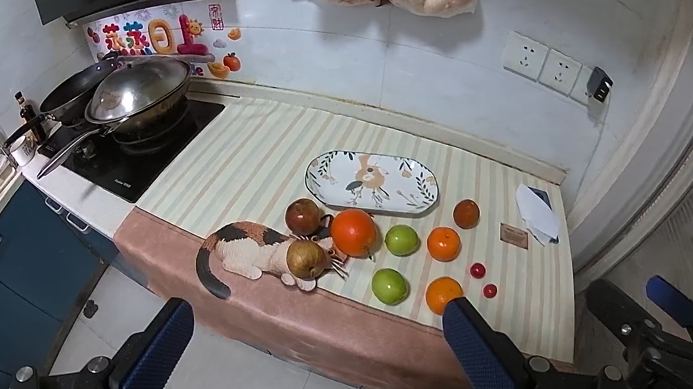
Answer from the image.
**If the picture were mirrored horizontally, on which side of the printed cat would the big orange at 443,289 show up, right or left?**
left

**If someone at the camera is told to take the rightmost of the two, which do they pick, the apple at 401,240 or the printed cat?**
the apple

